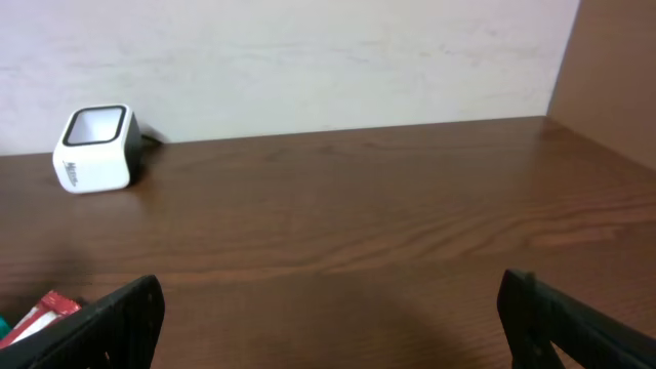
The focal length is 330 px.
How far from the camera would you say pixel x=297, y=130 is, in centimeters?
59.1 centimeters
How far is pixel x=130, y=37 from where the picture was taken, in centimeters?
49.1 centimeters
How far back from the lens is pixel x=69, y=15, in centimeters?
46.9 centimeters
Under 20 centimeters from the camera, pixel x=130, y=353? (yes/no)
yes
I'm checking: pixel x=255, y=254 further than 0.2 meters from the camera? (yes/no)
yes
